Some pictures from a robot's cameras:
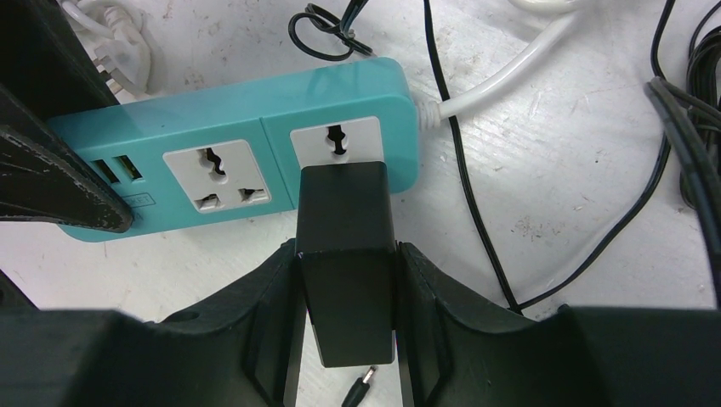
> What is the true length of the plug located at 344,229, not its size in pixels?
0.078 metres.
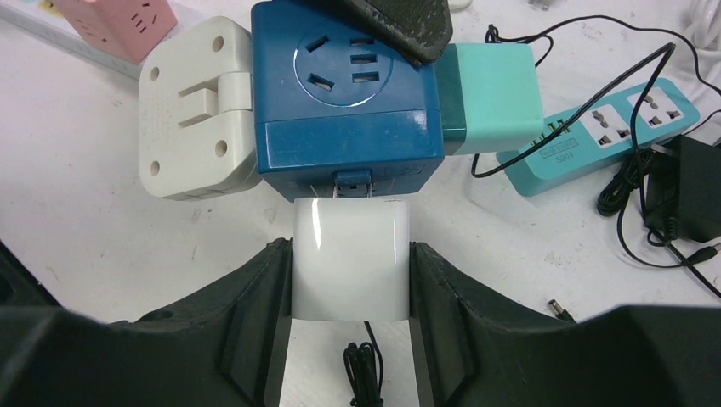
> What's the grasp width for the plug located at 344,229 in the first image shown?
0.029 metres.
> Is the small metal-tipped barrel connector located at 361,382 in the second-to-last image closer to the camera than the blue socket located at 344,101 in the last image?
No.
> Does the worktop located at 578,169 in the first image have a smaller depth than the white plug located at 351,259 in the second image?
No.
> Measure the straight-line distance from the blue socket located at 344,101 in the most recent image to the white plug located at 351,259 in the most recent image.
0.050 metres.
